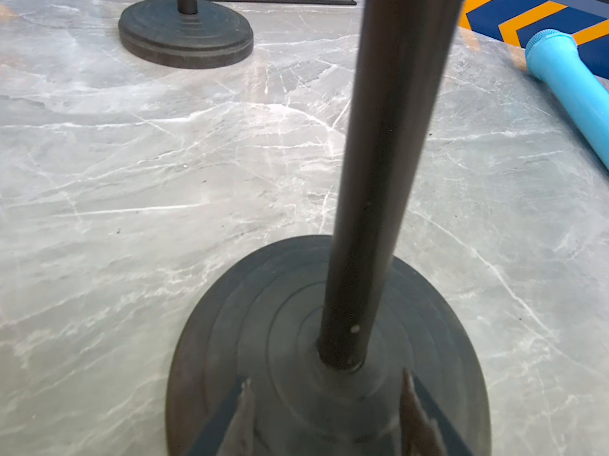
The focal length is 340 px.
Give me the side offset to the dark pole at (405, 19), measured from the fingertips. Give it in cm. Count right as positive.
Answer: +1.1
What is the up/down distance the TCP must travel in the tool frame to align with the dark pole at (405, 19), in cm? Use signs: + is up.
Answer: +8.7
